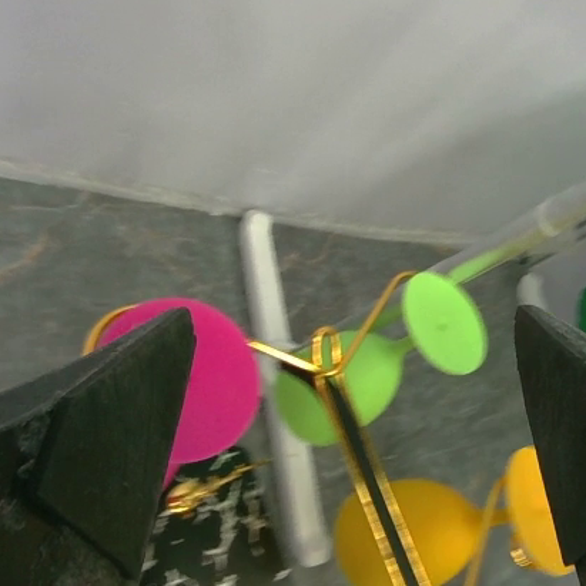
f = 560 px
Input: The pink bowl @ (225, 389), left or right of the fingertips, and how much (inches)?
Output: The arm's lateral step to align the jaws with the pink bowl @ (225, 389) is 2.3 in to the left.
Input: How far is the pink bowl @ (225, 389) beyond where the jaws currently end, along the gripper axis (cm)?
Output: Only counting the approach direction, the pink bowl @ (225, 389) is forward of the fingertip plane by 3.2 cm.
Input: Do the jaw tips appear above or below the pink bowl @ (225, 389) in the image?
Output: In the image, the jaw tips are above the pink bowl @ (225, 389).
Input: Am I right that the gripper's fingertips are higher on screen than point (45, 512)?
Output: Yes.
